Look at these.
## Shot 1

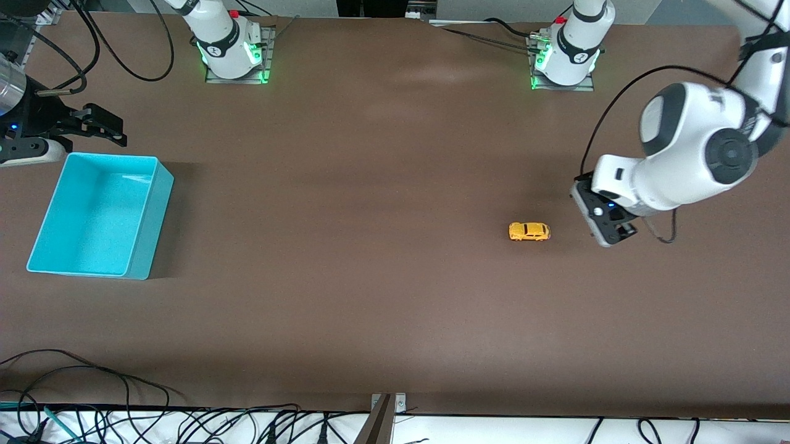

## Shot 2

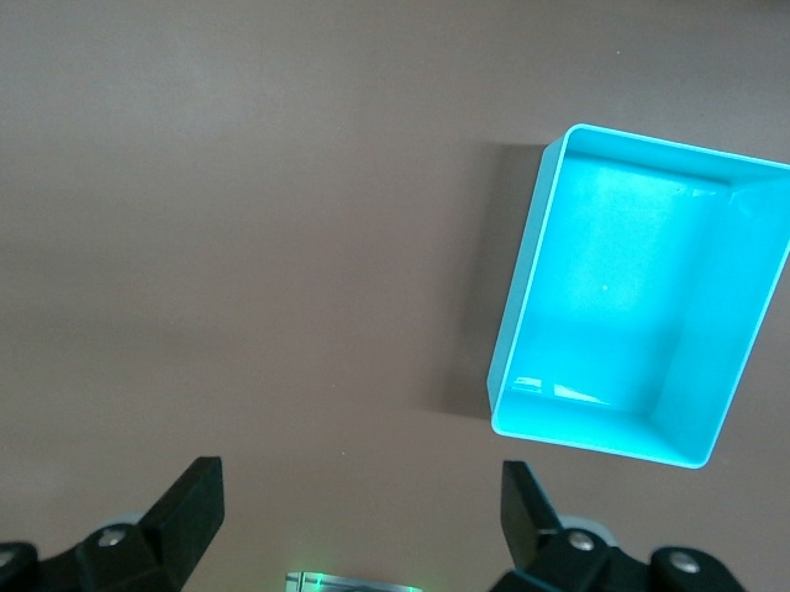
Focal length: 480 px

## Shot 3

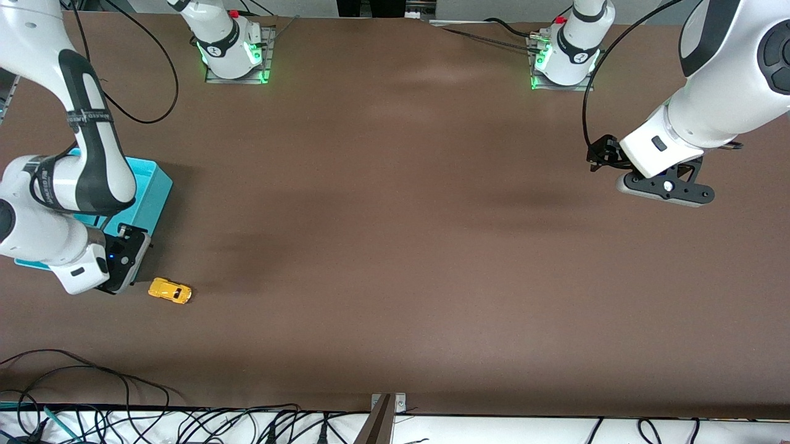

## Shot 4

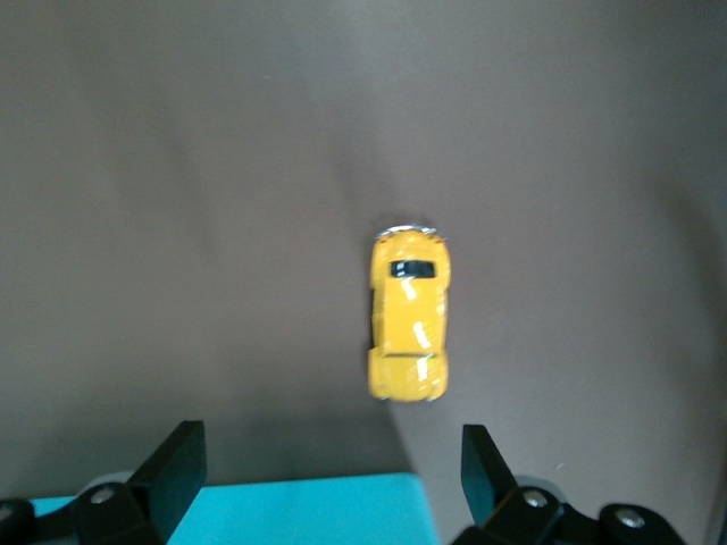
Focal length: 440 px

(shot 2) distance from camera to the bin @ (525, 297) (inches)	18.8
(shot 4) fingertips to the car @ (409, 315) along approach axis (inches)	3.8
